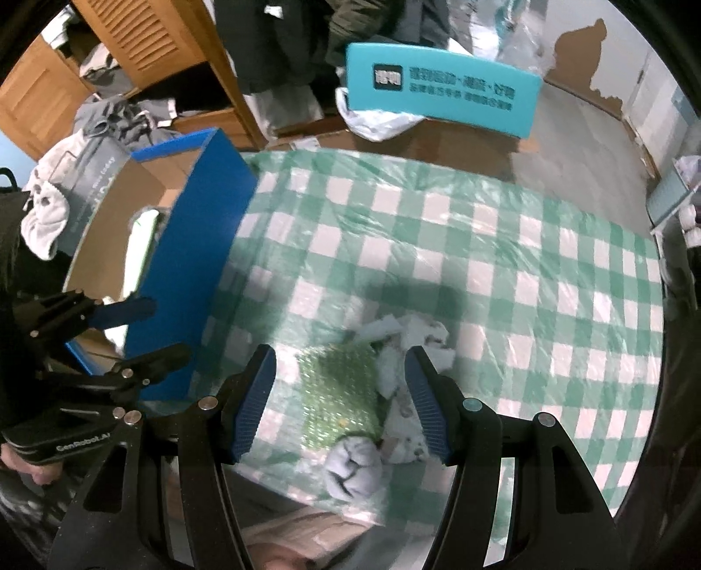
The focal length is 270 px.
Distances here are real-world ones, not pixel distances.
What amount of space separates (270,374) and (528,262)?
286 mm

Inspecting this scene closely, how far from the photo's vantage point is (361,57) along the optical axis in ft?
1.106

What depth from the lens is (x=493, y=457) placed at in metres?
0.051

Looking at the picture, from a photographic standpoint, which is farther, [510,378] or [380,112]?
[380,112]

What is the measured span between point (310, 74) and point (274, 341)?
533 millimetres

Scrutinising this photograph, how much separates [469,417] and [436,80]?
47.9 cm

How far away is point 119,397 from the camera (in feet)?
0.311

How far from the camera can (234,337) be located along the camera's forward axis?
10.59 inches

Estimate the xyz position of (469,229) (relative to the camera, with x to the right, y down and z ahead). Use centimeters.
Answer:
(14.5, -6.1, 27.3)

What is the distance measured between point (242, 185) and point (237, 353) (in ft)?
0.675

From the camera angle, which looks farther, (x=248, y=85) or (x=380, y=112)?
(x=248, y=85)

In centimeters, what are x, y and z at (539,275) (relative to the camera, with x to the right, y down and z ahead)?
(22.5, -1.0, 24.4)

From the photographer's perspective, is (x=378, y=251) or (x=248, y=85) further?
(x=248, y=85)

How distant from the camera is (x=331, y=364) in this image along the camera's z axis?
24.6cm

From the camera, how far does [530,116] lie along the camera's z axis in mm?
318

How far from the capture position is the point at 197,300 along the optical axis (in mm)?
273

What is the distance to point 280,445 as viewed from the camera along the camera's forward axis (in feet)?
0.759
